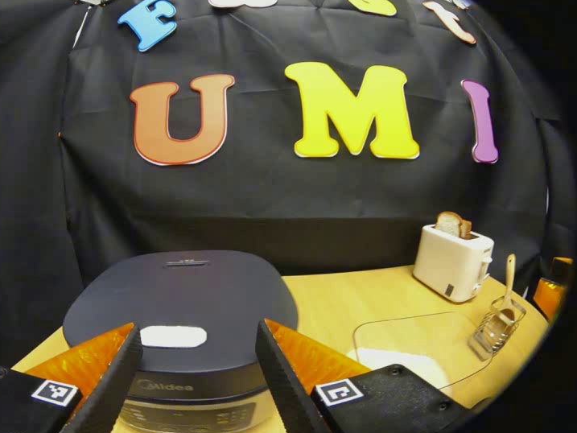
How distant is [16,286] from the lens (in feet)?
1.293

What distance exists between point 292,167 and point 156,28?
694 mm

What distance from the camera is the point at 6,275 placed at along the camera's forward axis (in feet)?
1.205

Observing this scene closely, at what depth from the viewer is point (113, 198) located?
1.919ft

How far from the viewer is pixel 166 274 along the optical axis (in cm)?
22.9

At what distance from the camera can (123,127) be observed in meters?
0.568

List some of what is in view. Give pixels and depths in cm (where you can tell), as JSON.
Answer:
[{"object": "chopstick holder", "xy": [489, 330]}, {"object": "rice cooker", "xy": [179, 330], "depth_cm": 14.7}, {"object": "spoon", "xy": [509, 282]}]

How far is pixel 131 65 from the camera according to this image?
1.845 feet

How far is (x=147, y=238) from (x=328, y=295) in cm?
50.2

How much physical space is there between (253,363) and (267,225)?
0.499 metres

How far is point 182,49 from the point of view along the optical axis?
56.2 centimetres

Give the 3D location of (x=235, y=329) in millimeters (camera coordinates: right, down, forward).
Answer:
(-32, 89, 159)

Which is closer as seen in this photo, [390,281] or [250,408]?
[250,408]

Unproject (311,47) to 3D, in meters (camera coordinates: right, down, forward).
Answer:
(0.106, -0.499, 0.541)

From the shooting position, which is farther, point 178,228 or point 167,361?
point 178,228

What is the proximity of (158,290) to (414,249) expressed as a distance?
2.298 feet

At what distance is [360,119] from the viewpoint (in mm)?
575

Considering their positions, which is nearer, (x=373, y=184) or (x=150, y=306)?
(x=150, y=306)
